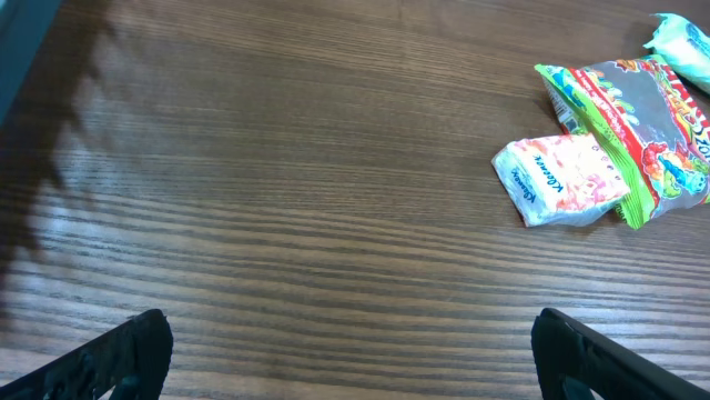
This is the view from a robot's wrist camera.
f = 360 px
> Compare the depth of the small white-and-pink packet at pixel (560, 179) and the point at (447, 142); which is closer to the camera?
small white-and-pink packet at pixel (560, 179)
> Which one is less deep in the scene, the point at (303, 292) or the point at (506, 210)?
point at (303, 292)
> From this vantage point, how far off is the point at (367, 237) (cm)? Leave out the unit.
21.7
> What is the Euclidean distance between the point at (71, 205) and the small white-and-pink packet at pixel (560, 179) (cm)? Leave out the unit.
28.3
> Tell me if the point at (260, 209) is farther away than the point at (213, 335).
Yes.
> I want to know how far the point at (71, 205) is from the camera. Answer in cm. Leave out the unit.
18.9
